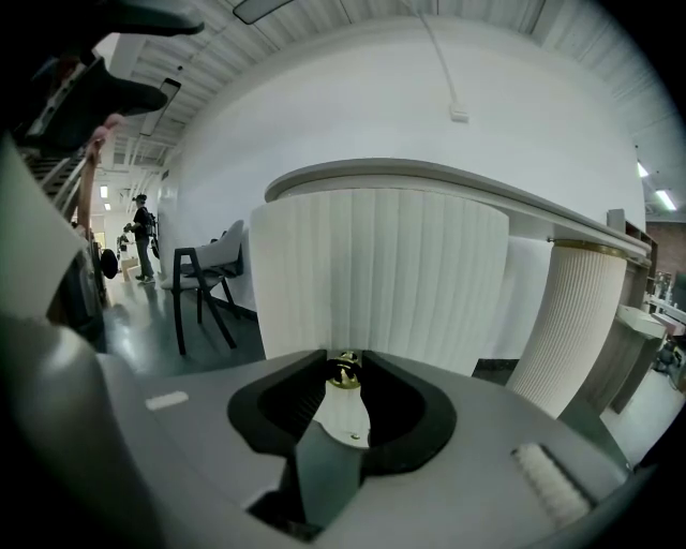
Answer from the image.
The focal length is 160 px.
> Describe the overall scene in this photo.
A wide fisheye view from a gripper shows an indoor room with white walls and a ribbed ceiling. A table with thick, fluted pale legs fills the middle, with a chair to its left. A person stands in the background on the left, and more furniture is at the right edge.
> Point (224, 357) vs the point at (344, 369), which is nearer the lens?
Out of point (224, 357) and the point at (344, 369), closest to the camera is the point at (344, 369).
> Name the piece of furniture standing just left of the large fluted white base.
A chair with dark legs
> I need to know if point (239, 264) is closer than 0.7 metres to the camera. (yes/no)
No.
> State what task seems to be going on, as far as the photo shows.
Unclear; the gripper is facing a fluted table
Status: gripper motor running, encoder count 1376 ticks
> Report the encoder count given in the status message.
1376 ticks
